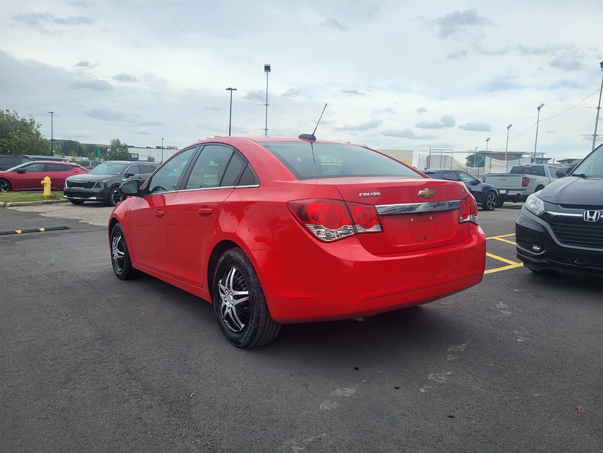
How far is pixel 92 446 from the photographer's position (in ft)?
7.75

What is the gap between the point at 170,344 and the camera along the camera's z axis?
12.2 feet

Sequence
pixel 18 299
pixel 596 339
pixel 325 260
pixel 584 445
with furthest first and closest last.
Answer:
pixel 18 299 → pixel 596 339 → pixel 325 260 → pixel 584 445

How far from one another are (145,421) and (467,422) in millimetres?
1670

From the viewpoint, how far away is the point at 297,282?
10.3ft

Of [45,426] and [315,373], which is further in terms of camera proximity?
[315,373]

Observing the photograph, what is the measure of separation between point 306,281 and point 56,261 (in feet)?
16.6

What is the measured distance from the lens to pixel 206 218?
3.92m

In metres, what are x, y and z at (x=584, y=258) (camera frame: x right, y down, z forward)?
(2.82, 0.32, 4.97)

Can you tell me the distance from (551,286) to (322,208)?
3.70 m

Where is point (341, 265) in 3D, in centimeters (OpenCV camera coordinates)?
(24, 24, 303)

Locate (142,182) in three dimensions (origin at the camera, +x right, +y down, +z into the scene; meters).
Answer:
(-1.74, -0.48, 5.45)

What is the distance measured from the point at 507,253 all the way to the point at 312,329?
4.75 m

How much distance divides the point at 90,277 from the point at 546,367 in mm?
4896

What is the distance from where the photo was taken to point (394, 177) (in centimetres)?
372

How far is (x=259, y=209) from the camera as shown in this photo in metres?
3.38

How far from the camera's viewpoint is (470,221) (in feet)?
12.6

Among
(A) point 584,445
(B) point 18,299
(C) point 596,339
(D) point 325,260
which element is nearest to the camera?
(A) point 584,445

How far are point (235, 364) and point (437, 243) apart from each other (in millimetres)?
1605

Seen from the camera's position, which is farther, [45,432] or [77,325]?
[77,325]

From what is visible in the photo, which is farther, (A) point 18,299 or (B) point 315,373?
(A) point 18,299

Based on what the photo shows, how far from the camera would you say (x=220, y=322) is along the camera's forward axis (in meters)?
3.80

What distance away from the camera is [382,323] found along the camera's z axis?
4.16 m
